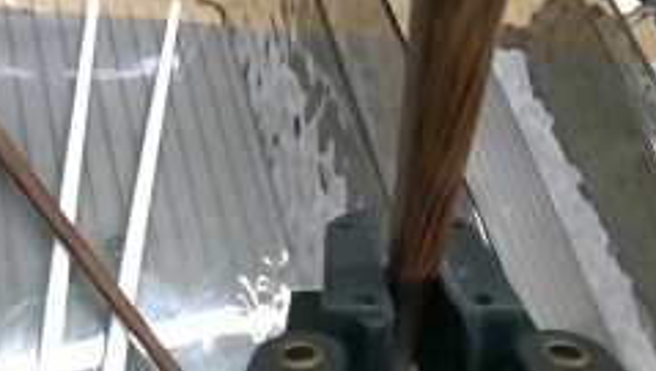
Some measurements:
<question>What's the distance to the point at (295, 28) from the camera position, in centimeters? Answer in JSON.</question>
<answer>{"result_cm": 25.2}</answer>
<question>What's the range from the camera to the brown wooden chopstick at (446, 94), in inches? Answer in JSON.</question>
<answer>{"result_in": 2.5}</answer>
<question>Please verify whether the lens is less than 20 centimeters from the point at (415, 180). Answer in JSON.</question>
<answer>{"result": true}</answer>
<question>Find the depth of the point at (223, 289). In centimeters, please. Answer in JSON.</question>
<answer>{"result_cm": 24.1}</answer>
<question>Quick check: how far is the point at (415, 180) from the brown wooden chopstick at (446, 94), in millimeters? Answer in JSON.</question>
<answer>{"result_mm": 13}</answer>
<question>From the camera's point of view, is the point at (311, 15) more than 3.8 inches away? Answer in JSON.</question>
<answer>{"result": true}</answer>
